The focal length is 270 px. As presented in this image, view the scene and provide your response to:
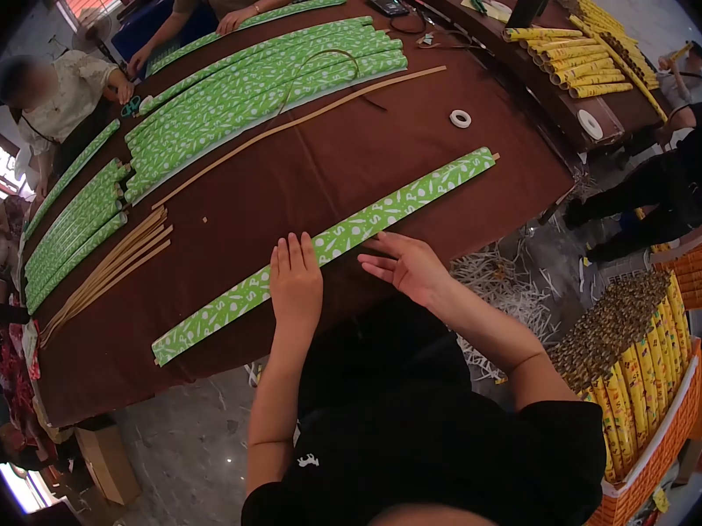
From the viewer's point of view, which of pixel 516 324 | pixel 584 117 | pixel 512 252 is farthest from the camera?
pixel 512 252

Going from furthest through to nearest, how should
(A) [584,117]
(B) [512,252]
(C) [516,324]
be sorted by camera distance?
(B) [512,252] → (A) [584,117] → (C) [516,324]

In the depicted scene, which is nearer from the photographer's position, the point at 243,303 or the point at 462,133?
the point at 243,303

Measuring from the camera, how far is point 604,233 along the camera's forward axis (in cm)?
117.6

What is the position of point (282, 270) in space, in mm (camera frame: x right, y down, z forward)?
(-95, 10, 363)

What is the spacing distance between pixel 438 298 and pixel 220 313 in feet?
1.032

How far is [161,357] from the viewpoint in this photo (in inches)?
14.11

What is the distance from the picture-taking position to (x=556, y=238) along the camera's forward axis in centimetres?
115.4

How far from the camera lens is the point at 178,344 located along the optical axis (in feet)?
1.181

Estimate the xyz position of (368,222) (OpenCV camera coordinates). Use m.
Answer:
(0.026, -0.060, 0.393)

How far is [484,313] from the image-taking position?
0.318m

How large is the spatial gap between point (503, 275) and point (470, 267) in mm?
178

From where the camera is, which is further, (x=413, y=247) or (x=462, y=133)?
(x=462, y=133)

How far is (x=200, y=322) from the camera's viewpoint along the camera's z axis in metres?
0.368

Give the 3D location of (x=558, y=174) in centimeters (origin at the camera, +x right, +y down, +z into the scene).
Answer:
(45.4, -19.6, 43.9)

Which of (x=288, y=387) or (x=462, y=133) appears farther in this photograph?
(x=462, y=133)

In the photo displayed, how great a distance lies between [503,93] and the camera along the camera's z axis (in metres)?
0.479

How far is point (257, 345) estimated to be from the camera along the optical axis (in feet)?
1.357

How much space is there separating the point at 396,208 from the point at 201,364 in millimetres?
415

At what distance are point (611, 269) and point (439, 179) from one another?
5.231 feet

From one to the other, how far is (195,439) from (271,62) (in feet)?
5.493

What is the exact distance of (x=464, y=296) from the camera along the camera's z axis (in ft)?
1.057

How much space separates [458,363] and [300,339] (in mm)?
358
